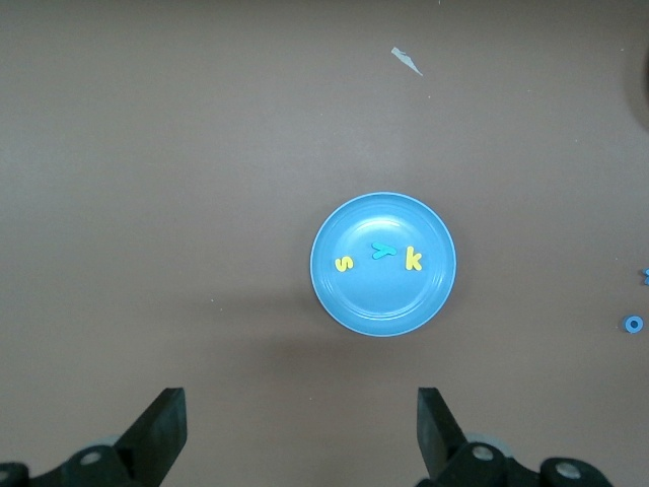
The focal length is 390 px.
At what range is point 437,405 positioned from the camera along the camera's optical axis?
13.2 centimetres

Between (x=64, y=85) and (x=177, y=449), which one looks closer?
(x=177, y=449)

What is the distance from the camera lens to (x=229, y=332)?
565mm

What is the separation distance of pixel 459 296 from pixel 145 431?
0.51 metres

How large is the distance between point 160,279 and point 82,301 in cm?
11.9

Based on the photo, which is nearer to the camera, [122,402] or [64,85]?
[64,85]

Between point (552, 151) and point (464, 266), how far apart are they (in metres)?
0.20

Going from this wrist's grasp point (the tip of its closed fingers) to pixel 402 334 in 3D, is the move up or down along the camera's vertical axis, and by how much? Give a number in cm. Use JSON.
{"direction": "down", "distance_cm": 6.2}

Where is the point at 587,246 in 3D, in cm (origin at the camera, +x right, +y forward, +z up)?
(37.0, 55.4, 0.3)

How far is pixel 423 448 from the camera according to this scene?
14.2cm

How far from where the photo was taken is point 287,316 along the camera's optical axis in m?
0.56

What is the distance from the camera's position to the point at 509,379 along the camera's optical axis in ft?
1.87

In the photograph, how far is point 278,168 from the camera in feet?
1.79

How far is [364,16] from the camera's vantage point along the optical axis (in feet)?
1.74

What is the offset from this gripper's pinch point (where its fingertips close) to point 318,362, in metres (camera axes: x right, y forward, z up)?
(-0.002, 0.404, -0.104)

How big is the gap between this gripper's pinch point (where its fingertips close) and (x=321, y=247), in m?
0.38

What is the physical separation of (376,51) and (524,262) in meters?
0.36

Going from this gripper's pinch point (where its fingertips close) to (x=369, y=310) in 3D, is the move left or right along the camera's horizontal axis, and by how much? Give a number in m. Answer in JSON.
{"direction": "right", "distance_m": 0.069}

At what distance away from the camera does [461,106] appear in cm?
53.8

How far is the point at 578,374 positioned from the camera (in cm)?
57.0

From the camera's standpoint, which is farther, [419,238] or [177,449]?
[419,238]

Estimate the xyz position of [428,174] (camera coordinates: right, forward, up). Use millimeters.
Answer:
(140, 546, 103)

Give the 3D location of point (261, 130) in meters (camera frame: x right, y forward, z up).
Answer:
(-0.092, 0.541, 0.162)

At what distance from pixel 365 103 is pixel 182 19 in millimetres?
274

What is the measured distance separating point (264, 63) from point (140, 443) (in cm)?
52.2
